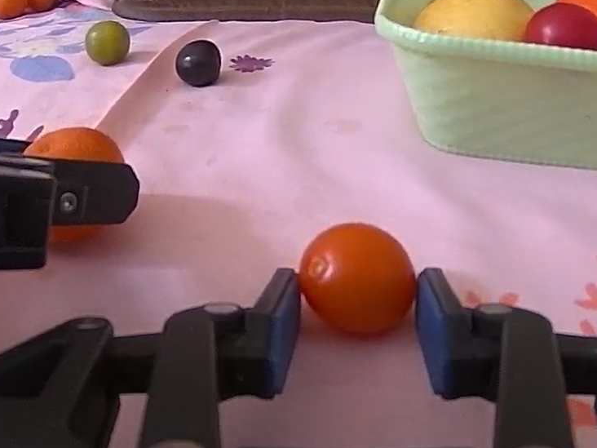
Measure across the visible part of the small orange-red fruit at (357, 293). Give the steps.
Real size ≈ 2.7 cm
Opposite edges: (357, 222), (357, 337)
Size in the image = 337 − 222 = 115 px
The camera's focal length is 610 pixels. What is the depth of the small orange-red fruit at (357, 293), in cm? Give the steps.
Depth = focal length × real size ÷ size in the image = 610 × 2.7 ÷ 115 = 14.3 cm
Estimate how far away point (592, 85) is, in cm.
20.4
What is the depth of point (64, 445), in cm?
5.5
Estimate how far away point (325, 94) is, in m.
0.293
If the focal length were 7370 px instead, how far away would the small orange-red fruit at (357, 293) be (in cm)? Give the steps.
Depth = focal length × real size ÷ size in the image = 7370 × 2.7 ÷ 115 = 173.0 cm
